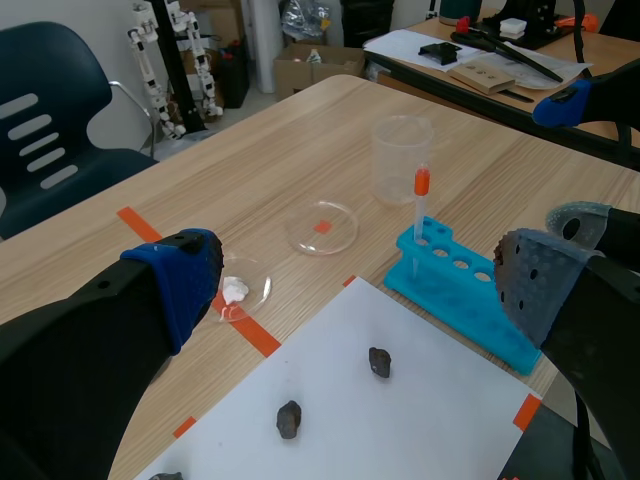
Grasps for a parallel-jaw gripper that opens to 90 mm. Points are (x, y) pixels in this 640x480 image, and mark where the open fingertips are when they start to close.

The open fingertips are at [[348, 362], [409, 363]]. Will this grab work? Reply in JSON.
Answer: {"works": true}

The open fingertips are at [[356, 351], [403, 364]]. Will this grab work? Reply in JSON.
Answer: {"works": true}

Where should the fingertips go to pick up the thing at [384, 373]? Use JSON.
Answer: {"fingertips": [[357, 365], [401, 366]]}

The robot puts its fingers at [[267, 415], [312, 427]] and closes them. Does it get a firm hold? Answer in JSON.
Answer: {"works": true}

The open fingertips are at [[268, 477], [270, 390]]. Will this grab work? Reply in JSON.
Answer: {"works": false, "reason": "slips"}

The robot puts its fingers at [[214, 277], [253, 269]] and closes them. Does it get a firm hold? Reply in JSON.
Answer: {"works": false, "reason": "misses"}

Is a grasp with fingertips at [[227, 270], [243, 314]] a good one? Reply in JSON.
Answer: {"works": true}

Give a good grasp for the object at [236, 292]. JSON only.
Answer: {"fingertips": [[215, 295], [257, 287]]}

